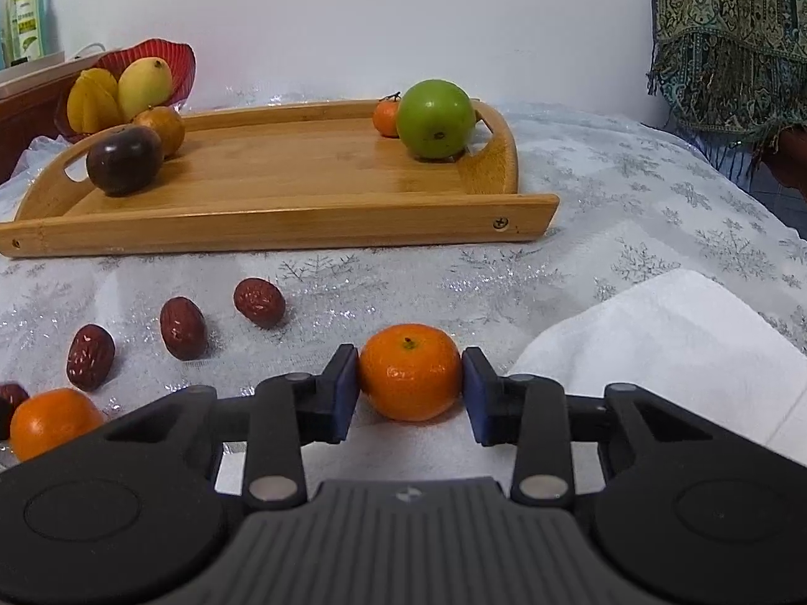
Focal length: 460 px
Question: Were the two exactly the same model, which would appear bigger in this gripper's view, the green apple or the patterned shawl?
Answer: the green apple

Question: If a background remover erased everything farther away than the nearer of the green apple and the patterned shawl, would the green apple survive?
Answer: yes

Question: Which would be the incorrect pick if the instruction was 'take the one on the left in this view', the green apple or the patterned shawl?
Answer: the patterned shawl

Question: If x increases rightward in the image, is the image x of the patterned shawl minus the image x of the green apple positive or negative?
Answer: positive

